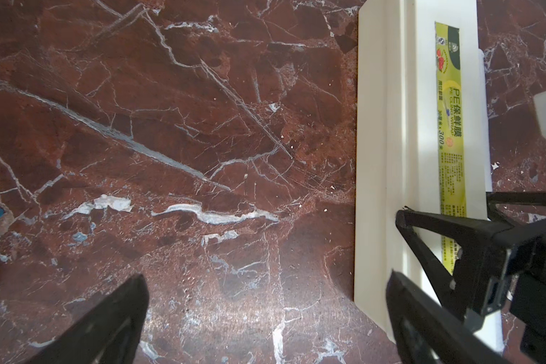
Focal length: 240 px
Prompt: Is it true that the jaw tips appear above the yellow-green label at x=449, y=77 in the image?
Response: No.

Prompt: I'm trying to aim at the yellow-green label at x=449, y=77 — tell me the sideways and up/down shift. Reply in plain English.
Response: The alignment correction needed for the yellow-green label at x=449, y=77 in the tool frame is 16.8 cm right and 4.5 cm up.

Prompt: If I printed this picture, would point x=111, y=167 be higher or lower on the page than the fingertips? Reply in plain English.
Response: Point x=111, y=167 is higher in the picture.

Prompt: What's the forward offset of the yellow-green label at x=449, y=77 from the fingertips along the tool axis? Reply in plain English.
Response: The approach depth from the fingertips to the yellow-green label at x=449, y=77 is about 16.2 cm.

